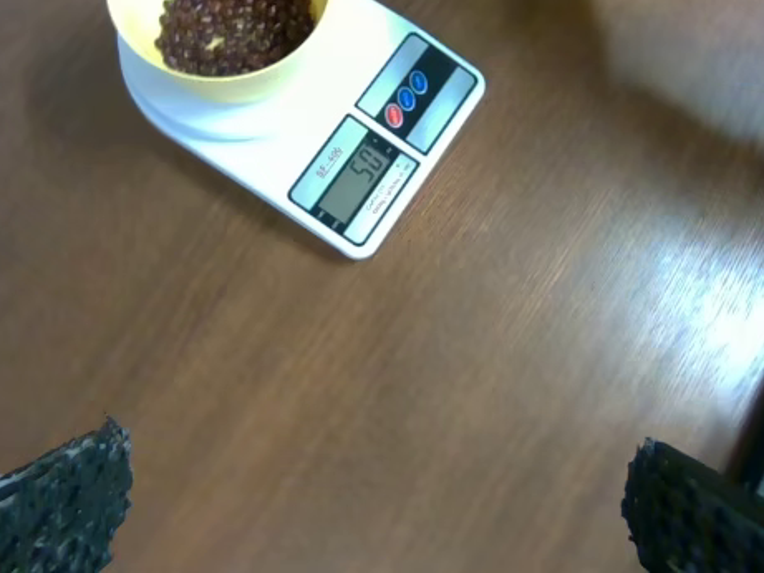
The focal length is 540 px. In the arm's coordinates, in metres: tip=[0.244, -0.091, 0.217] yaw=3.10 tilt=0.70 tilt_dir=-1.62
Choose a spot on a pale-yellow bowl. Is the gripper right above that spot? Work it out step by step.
Pale-yellow bowl: at (133, 12)
Going straight down, the gripper lands at: (378, 424)
Offset right in the picture ≈ -0.138 m
Offset up in the picture ≈ 0.218 m
Picture right, in the arm's axes = (cos(yaw), sin(yaw)) = (cos(3.10), sin(3.10)) = (-0.999, 0.042)
Picture up, in the arm's axes = (-sin(yaw), cos(yaw)) = (-0.042, -0.999)
Move = offset right × picture right + offset up × picture up = -0.138 × (-0.999, 0.042) + 0.218 × (-0.042, -0.999) = (0.129, -0.224) m
Target = tip + move = (0.244, -0.091) + (0.129, -0.224) = (0.373, -0.315) m
Distance to move = √(0.129² + (-0.224)²) = 0.258 m
Lined up (within 0.02 m)? 0.258 ≥ 0.02, so no
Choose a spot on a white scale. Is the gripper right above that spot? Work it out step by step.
White scale: at (332, 148)
Going straight down, the gripper lands at: (378, 424)
Offset right in the picture ≈ -0.031 m
Offset up in the picture ≈ 0.166 m
Picture right, in the arm's axes = (cos(yaw), sin(yaw)) = (cos(3.10), sin(3.10)) = (-0.999, 0.042)
Picture up, in the arm's axes = (-sin(yaw), cos(yaw)) = (-0.042, -0.999)
Move = offset right × picture right + offset up × picture up = -0.031 × (-0.999, 0.042) + 0.166 × (-0.042, -0.999) = (0.024, -0.167) m
Target = tip + move = (0.244, -0.091) + (0.024, -0.167) = (0.268, -0.258) m
Distance to move = √(0.024² + (-0.167)²) = 0.169 m
Lined up (within 0.02 m)? 0.169 ≥ 0.02, so no
